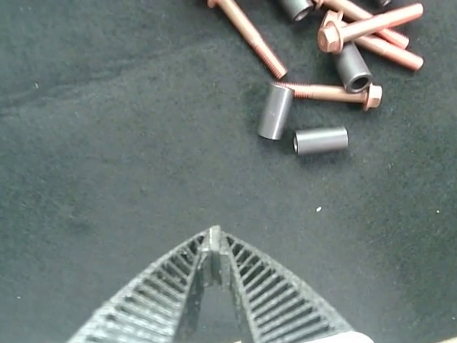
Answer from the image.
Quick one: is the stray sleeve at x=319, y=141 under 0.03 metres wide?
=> Yes
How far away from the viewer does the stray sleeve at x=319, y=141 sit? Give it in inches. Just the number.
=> 9.6
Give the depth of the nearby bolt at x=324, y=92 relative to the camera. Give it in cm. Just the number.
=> 24.4
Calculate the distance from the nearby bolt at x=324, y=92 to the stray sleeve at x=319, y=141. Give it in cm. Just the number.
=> 3.3
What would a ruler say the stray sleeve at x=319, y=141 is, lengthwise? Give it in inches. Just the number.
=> 1.4
